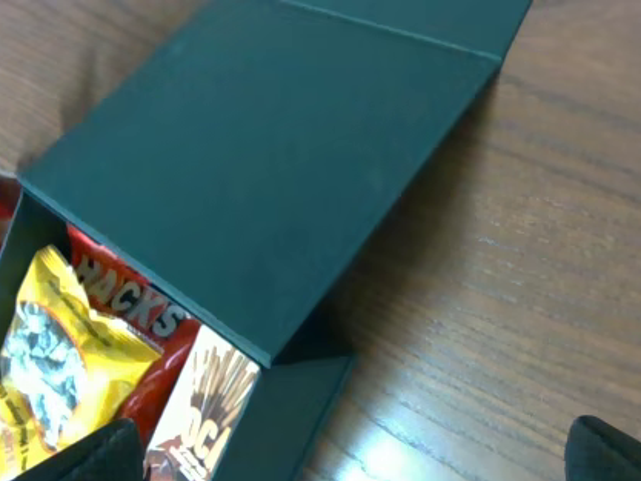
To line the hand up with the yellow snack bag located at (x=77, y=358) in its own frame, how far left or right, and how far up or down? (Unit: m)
Shift 0.15 m left and 0.08 m down.
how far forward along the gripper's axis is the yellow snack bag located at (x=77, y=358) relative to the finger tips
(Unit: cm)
Roughly 15 cm.
